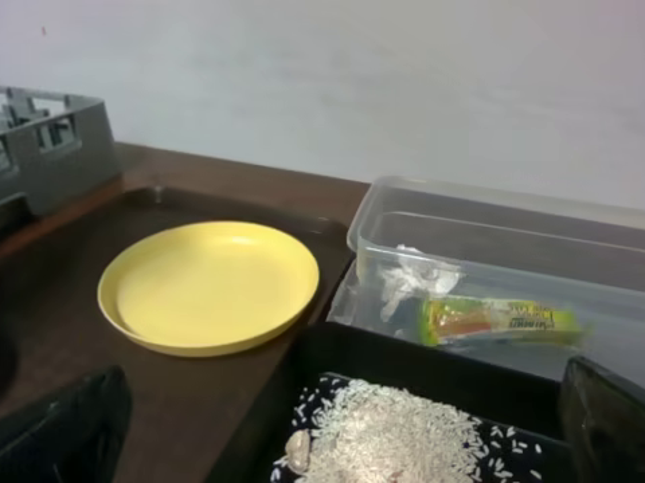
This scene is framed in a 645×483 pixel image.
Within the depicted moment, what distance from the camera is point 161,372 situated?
1.019 ft

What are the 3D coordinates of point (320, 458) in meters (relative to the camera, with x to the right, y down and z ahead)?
(-0.001, 0.128, 0.257)

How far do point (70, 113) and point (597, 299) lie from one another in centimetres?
60.7

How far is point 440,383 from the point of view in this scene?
0.290m

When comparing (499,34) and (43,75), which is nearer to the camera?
(499,34)

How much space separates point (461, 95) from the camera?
53.4cm

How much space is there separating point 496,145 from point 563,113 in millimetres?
82

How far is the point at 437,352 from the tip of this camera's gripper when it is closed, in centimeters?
20.6

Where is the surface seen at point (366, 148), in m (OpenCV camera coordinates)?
(0.061, -0.130, 0.605)

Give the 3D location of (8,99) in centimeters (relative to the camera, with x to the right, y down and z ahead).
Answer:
(-44.3, -20.0, 62.4)

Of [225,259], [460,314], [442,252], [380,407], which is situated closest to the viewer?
[380,407]

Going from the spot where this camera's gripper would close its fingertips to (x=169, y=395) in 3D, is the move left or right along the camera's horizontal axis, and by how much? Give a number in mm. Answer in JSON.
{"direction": "left", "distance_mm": 104}

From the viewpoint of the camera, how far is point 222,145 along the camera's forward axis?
2.230ft

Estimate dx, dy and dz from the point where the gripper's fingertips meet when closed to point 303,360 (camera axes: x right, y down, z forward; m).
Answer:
(-0.016, 0.049, 0.213)

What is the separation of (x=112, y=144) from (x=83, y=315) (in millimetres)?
329

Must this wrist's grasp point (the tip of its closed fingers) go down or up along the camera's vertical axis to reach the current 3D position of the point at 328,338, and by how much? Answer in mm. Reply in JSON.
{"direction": "down", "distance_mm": 34}

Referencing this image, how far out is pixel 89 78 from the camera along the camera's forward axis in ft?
2.314

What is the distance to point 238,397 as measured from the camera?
0.294 metres

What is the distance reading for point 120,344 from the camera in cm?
33.3

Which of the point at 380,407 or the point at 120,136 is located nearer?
the point at 380,407

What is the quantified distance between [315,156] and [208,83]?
18.8 cm

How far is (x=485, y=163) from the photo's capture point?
560mm

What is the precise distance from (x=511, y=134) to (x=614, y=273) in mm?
235

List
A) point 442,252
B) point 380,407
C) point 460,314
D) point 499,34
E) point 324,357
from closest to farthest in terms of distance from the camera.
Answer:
point 380,407 < point 324,357 < point 460,314 < point 442,252 < point 499,34

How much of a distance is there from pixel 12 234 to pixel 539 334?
20.59 inches

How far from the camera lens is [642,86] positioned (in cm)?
46.6
